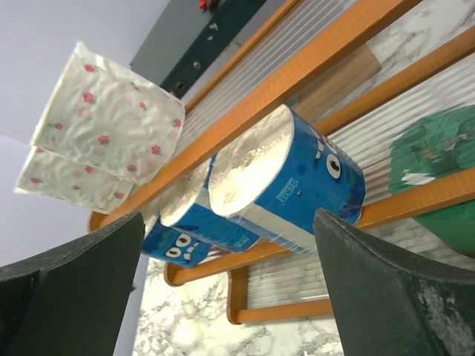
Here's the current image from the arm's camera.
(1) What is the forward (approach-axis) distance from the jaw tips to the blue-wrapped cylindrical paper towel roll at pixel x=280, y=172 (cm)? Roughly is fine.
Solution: 6 centimeters from the fingertips.
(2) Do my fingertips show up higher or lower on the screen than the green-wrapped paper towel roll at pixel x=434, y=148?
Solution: The fingertips are lower in the picture.
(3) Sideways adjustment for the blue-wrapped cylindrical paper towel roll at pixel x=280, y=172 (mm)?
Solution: It comes to 36 millimeters to the right.
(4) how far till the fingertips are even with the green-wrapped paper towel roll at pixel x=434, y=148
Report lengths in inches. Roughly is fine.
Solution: I'd say 4 inches.
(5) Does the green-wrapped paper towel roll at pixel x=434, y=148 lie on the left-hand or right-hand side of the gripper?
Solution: For the green-wrapped paper towel roll at pixel x=434, y=148, it's right.
